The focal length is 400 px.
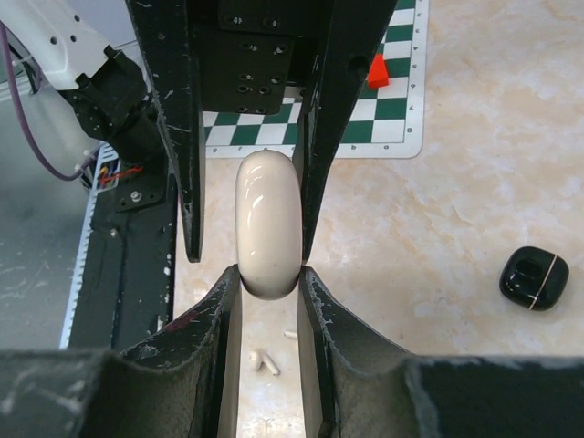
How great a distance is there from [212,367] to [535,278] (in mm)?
331

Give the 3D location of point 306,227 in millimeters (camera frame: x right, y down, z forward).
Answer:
(6, 4, 159)

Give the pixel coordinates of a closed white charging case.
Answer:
(268, 224)

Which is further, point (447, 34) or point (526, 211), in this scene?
point (447, 34)

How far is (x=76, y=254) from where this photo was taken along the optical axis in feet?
1.587

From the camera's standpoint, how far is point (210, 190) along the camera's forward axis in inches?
19.47

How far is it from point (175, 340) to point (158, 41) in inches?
3.84

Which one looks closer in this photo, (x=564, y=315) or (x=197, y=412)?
(x=197, y=412)

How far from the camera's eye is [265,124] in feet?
1.736

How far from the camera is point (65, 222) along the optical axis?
52.0 cm

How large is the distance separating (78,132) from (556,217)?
65.5cm

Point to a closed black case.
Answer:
[534, 278]

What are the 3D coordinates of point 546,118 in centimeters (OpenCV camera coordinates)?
(27.4, -10.9, 42.8)

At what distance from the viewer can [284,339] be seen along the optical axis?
37.1 cm

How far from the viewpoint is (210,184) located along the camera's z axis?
0.500 metres

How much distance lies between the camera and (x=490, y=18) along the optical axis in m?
0.533

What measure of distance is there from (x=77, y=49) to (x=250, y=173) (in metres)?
0.376

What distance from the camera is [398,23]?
22.52 inches

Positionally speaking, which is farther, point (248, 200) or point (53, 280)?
point (53, 280)
